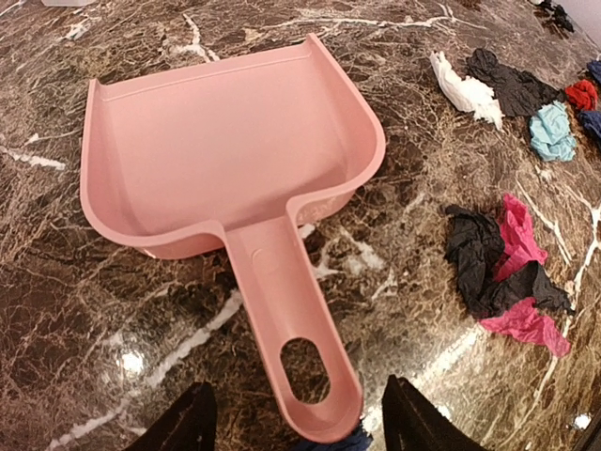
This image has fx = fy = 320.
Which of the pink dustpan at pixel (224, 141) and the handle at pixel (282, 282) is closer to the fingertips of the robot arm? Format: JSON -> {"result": "handle"}
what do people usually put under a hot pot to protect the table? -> a trivet
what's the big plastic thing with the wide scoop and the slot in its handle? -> a dustpan
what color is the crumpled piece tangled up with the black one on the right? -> hot pink
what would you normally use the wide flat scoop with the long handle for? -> collecting swept-up dirt
